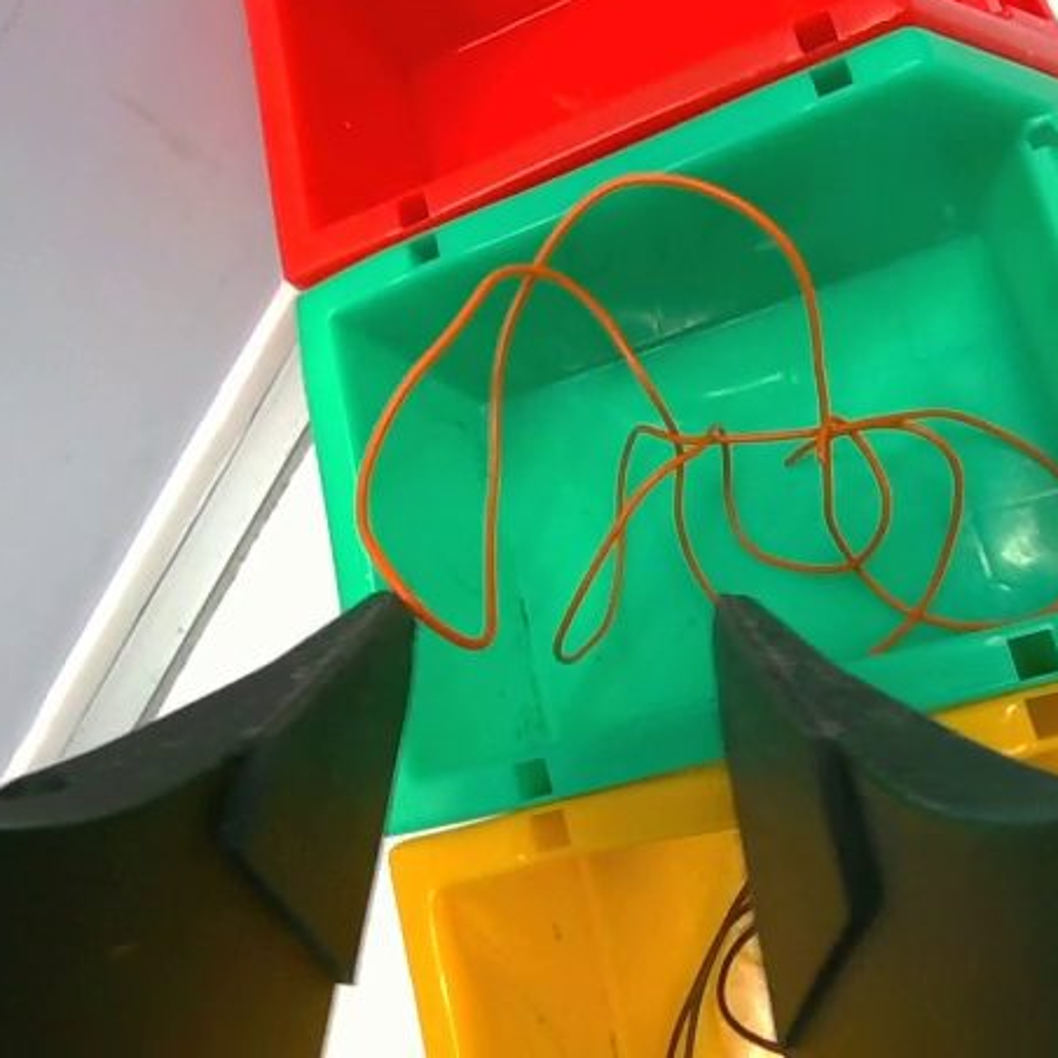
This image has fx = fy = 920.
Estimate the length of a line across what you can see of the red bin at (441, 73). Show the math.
True span ≈ 17.9 cm
Edge pixels: (263, 111), (1042, 0)
Apparent span = √((1042 − 263)² + (111 − 0)²) = 787 px
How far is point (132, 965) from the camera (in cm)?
6.2
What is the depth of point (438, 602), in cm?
20.6
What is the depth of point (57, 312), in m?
0.250
